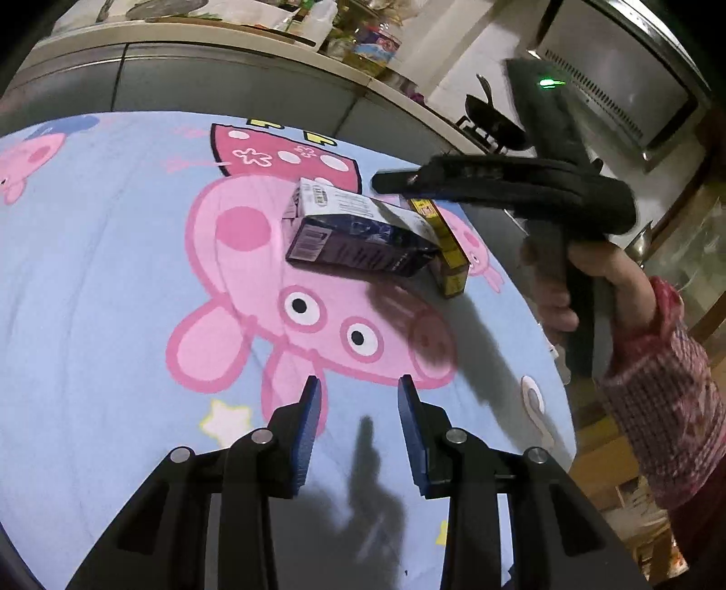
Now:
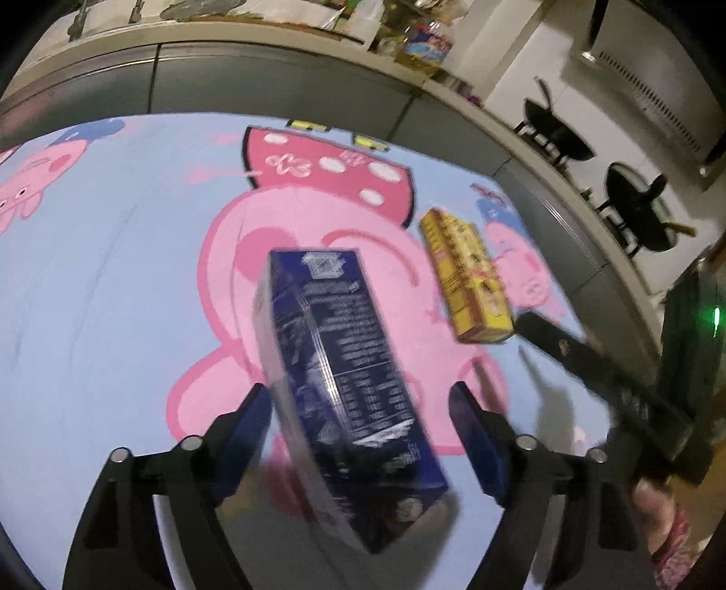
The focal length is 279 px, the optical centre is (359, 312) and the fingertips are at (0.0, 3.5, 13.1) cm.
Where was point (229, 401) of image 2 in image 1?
[223, 342]
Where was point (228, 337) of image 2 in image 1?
[217, 291]
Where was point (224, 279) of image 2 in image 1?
[209, 246]
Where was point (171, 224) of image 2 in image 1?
[158, 204]
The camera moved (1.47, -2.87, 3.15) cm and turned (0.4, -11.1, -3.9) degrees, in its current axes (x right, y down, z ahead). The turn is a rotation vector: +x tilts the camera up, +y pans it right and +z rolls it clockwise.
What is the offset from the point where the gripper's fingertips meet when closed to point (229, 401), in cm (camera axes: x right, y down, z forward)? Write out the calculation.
Match in image 1: (223, 342)
Lens distortion: too large to triangulate
Depth ≈ 11.7 cm
Right of the camera ≈ -6.1 cm
Down from the camera ≈ 4.2 cm
From the fingertips = (right, down, depth) - fingertips = (-6.1, 4.2, 11.7) - (0.0, 3.5, 13.1) = (-6.1, 0.7, -1.4) cm
Is that point where the fingertips would close? no
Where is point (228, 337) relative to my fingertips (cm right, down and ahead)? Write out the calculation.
Match in image 1: (217, 291)
Lens distortion: small
Without the rotation = (217, 291) rotated by (-0.4, 11.1, 3.9) degrees = (281, 287)
Parallax in x = 281 - 228 = 53 px
Pixels from centre = 281 - 359 = -78 px
Depth = (focal length × move right - pixels from centre × move ahead) / parallax = (279 × 1.47 - (-78) × 3.15) / 53 = (410.13 - (-245.7)) / 53 = 655.83 / 53 = 12.4 cm
Right of the camera ≈ -6.3 cm
Down from the camera ≈ 1.2 cm
From the fingertips = (right, down, depth) - fingertips = (-6.3, 1.2, 12.4) - (0.0, 3.5, 13.1) = (-6.3, -2.3, -0.7) cm
Is that point where the fingertips would close? no
